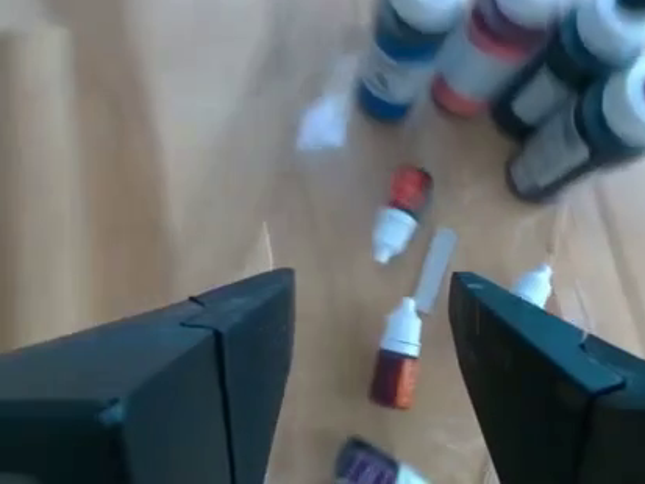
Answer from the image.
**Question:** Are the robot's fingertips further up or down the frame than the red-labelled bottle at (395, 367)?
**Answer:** up

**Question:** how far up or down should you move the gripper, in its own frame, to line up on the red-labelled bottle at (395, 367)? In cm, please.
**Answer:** 9.0 cm down

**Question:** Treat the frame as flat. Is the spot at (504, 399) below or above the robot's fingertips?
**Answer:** below

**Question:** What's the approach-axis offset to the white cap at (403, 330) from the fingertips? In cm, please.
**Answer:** 10.0 cm

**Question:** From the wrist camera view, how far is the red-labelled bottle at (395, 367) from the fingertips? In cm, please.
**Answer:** 12.8 cm

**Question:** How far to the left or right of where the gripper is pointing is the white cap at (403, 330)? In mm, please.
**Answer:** 22 mm right

